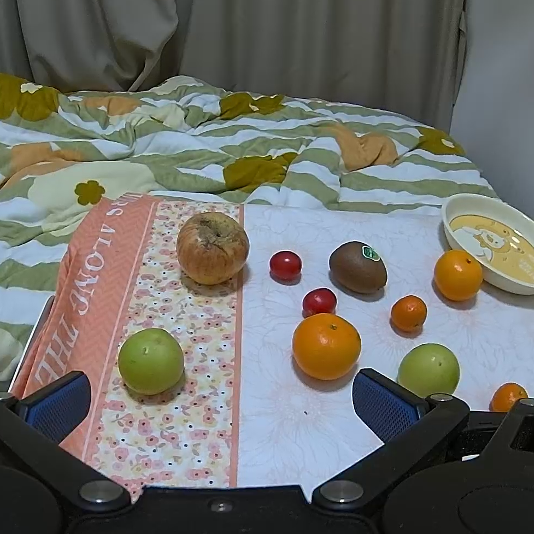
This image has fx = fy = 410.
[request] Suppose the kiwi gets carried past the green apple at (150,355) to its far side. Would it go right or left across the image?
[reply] left
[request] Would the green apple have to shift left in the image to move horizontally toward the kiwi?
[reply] no
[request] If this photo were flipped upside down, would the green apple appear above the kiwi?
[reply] yes
